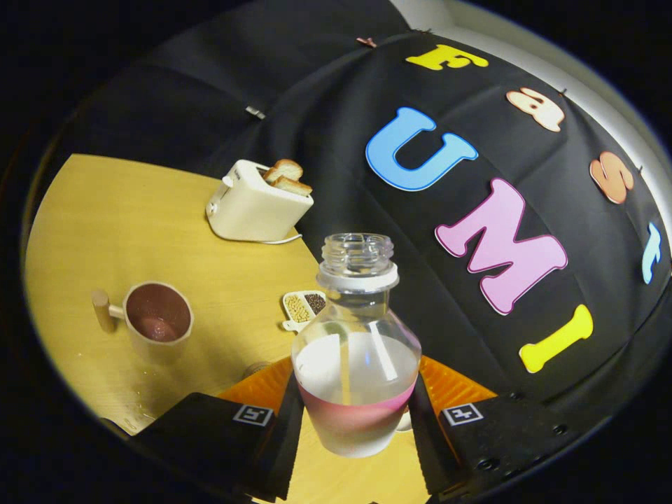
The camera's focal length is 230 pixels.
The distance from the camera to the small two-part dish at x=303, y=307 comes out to 18.4 inches.
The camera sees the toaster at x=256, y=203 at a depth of 16.7 inches.
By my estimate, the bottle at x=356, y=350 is 3.3 inches from the camera.
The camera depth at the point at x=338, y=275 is 3.4 inches.
